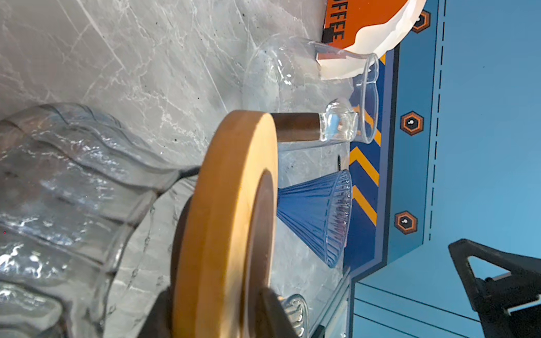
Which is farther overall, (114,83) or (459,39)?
(459,39)

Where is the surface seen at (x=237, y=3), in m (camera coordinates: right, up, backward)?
(-0.031, 0.142, -0.300)

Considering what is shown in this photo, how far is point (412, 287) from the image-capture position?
0.833m

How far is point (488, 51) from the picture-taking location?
69.6cm

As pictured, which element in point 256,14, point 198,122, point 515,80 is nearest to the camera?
point 198,122

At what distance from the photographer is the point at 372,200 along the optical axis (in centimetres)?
83.2

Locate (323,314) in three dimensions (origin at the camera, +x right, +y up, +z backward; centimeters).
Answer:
(8.8, -23.8, -70.1)

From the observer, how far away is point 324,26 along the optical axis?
51.9 cm

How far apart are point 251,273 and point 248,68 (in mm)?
257

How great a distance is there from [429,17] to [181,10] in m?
0.644

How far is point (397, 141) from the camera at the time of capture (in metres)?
0.789

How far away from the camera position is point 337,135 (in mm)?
273

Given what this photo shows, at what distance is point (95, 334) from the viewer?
0.096 metres

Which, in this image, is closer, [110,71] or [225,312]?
[225,312]

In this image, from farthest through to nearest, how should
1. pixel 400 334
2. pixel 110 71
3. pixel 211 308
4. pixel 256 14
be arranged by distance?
pixel 400 334, pixel 256 14, pixel 110 71, pixel 211 308

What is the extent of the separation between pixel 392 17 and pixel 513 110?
369 mm

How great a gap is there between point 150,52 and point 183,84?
0.040 metres

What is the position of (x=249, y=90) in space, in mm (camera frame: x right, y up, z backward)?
(-23, 74, -338)

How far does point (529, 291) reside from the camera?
1.056 feet

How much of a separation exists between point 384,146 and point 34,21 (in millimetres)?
745

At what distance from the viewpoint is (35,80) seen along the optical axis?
5.88 inches

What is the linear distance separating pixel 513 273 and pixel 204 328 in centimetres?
30.5
